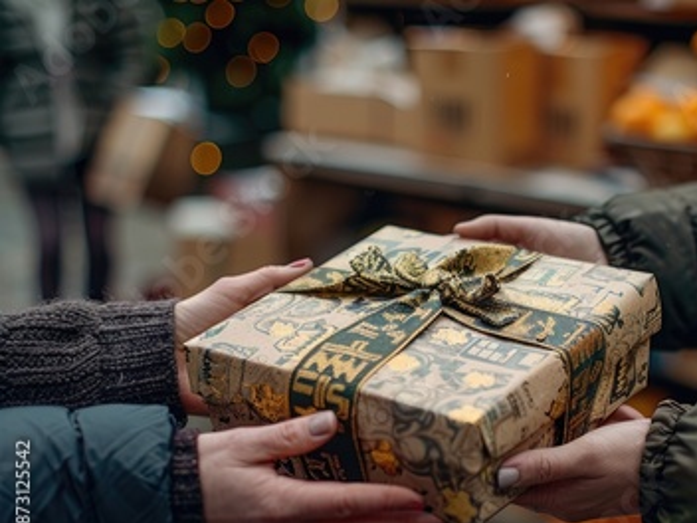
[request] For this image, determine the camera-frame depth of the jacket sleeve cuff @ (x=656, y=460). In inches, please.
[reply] 46.4 in.
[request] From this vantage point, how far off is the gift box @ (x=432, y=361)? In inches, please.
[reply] 47.0 in.
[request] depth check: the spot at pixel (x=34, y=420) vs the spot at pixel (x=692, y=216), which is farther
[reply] The spot at pixel (x=692, y=216).
